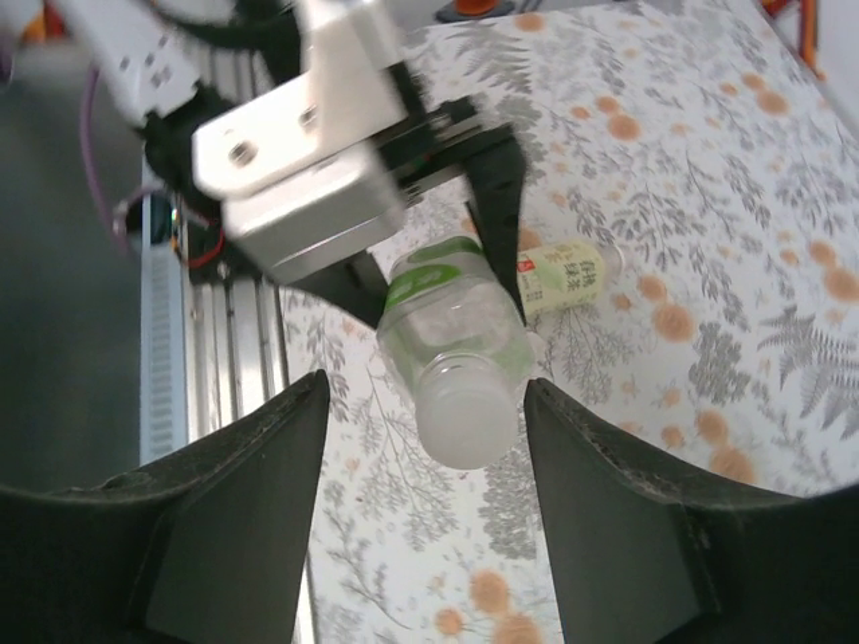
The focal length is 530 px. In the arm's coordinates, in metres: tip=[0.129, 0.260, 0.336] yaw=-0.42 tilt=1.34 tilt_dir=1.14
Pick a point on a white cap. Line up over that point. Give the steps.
White cap: pixel (466, 415)
Going straight down, the gripper lands at: (424, 408)
Gap right in the image ≈ 0.014 m
Gap up in the image ≈ -0.001 m
Image right, in the arm's axes = (cos(yaw), sin(yaw)) = (cos(-0.42), sin(-0.42)) = (0.913, -0.408)
Image up, in the arm's axes = (-sin(yaw), cos(yaw)) = (0.408, 0.913)
Move = gap right × image right + gap up × image up = 0.014 × (0.913, -0.408) + (-0.001) × (0.408, 0.913) = (0.012, -0.007) m
Goal = tip + move = (0.129, 0.260) + (0.012, -0.007) = (0.141, 0.253) m
Length of the move = √(0.012² + (-0.007)²) = 0.014 m
Lined up already (within 0.02 m)? 0.014 < 0.02, so yes
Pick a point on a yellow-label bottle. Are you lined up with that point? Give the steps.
Yellow-label bottle: pixel (561, 275)
Going straight down, the gripper lands at: (424, 408)
Gap right in the image ≈ 0.128 m
Gap up in the image ≈ 0.205 m
Image right, in the arm's axes = (cos(yaw), sin(yaw)) = (cos(-0.42), sin(-0.42)) = (0.913, -0.408)
Image up, in the arm's axes = (-sin(yaw), cos(yaw)) = (0.408, 0.913)
Move = gap right × image right + gap up × image up = 0.128 × (0.913, -0.408) + 0.205 × (0.408, 0.913) = (0.201, 0.135) m
Goal = tip + move = (0.129, 0.260) + (0.201, 0.135) = (0.330, 0.395) m
Length of the move = √(0.201² + 0.135²) = 0.242 m
Lined up (within 0.02 m)? 0.242 ≥ 0.02, so no
